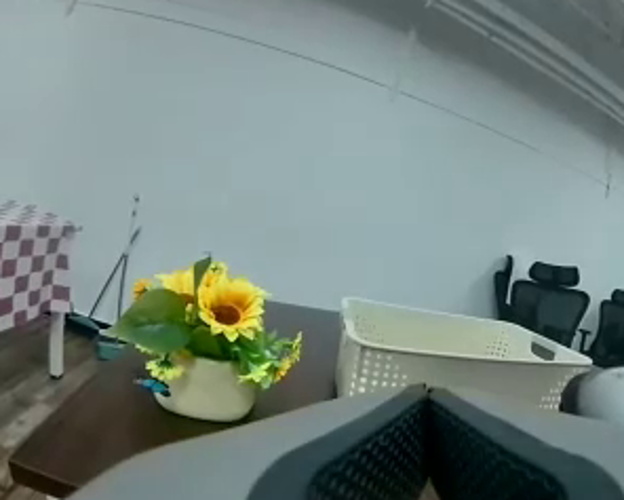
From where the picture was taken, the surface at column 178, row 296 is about 0.327 m away.
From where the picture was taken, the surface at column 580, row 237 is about 2.089 m away.
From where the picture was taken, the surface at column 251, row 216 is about 2.024 m away.
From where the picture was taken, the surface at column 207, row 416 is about 0.359 m away.
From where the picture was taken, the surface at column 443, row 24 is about 1.939 m away.
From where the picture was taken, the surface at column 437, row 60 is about 1.961 m away.
